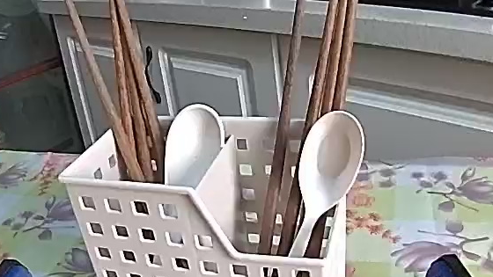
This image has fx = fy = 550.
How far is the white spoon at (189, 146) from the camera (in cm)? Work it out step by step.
Physical size ≈ 3.3 cm
Endpoints: (165, 138), (216, 155)
Size in pixels = √((216 - 165)² + (155 - 138)²) = 54 px
Distance from the camera = focal length × physical size / size in pixels = 550 × 3.3 / 54 = 33.6 cm
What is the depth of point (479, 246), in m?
0.406
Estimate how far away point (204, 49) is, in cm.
102.7
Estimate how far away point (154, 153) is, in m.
0.347
